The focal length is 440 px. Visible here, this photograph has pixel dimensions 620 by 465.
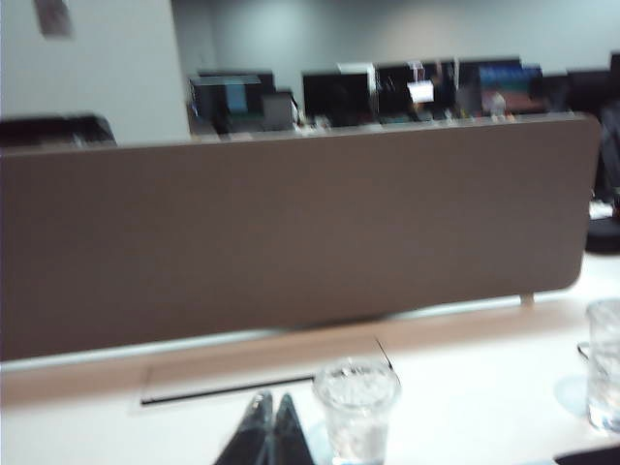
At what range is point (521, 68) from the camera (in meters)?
3.248

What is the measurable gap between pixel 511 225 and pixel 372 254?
25.6cm

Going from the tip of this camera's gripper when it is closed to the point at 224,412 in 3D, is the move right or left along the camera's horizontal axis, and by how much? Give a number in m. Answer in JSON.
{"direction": "left", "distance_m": 0.119}

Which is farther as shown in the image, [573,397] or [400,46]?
[400,46]

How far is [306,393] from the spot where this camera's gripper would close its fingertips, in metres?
0.568

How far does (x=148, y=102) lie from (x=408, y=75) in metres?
2.881

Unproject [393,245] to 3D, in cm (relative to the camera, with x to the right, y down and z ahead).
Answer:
(13.1, 2.1, 75.9)

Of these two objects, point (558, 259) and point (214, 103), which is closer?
point (558, 259)

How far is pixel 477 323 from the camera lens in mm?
796

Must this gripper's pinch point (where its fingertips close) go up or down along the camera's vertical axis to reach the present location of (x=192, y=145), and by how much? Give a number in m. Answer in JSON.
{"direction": "up", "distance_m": 0.168}

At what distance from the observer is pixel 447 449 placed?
524 mm

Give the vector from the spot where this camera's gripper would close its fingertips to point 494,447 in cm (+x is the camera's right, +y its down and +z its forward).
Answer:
(21.8, 21.5, 42.9)

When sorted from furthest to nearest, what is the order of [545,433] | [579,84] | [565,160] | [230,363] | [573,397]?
[579,84], [565,160], [230,363], [573,397], [545,433]

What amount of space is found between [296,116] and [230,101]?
1.836 feet

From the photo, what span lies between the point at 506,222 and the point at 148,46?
2011 millimetres

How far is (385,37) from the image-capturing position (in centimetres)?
498.6

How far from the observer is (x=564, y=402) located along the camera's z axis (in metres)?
0.591

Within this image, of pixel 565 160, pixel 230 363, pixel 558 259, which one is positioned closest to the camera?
pixel 230 363

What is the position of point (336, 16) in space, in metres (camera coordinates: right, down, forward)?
(0.204, -2.418, 4.925)

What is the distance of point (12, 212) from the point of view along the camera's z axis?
2.103 feet

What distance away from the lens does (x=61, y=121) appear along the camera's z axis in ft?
3.227

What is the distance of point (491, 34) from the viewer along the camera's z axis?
4639 millimetres

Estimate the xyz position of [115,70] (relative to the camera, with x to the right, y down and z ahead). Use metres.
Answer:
(-0.954, -0.771, 2.084)

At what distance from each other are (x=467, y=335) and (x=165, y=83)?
2.045 meters

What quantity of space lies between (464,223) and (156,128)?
6.281 ft

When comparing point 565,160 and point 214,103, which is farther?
point 214,103

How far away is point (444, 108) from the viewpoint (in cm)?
428.6
